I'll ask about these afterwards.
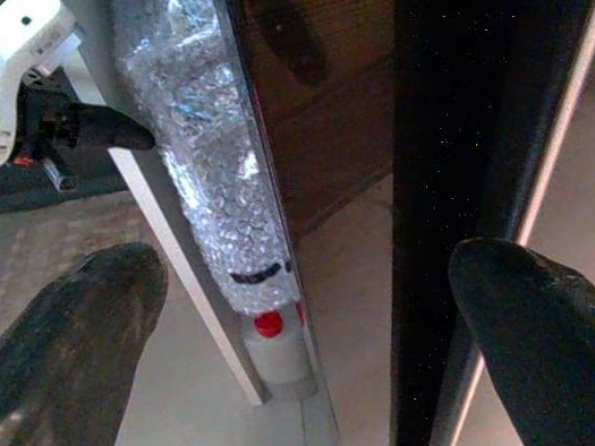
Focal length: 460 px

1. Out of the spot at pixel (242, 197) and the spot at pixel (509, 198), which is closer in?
The spot at pixel (509, 198)
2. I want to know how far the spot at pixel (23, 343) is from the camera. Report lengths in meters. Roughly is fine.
Around 0.06 metres
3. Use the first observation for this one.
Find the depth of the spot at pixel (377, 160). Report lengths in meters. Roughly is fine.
Around 0.11 metres
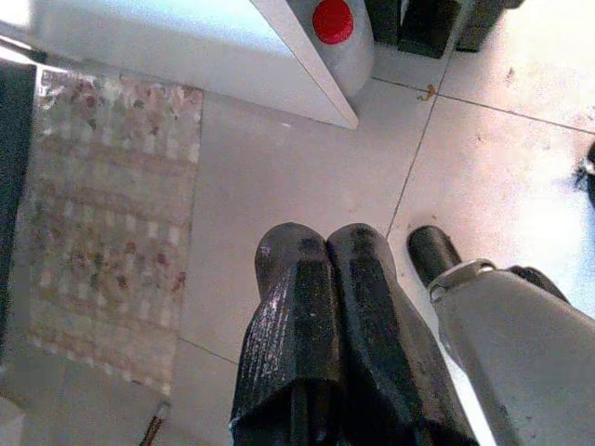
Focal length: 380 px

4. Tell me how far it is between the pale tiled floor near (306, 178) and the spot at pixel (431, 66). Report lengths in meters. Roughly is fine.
Around 0.26 metres
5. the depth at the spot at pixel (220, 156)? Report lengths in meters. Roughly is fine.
Around 0.69 metres
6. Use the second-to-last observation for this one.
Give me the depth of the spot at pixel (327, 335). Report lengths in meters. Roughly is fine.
Around 0.17 metres
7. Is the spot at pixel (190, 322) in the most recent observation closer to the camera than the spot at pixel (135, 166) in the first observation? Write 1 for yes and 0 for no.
0
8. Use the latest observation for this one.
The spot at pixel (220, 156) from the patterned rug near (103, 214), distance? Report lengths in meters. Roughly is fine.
Around 0.29 metres
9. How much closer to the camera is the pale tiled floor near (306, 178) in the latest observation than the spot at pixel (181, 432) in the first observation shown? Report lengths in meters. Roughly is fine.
0.17 metres
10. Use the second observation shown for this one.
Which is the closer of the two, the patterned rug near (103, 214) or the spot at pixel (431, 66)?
The spot at pixel (431, 66)
